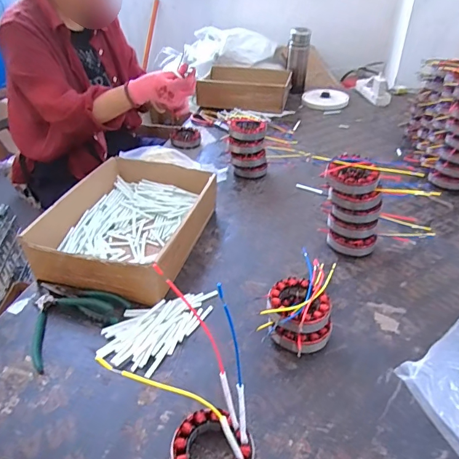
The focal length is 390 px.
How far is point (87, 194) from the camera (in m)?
0.701
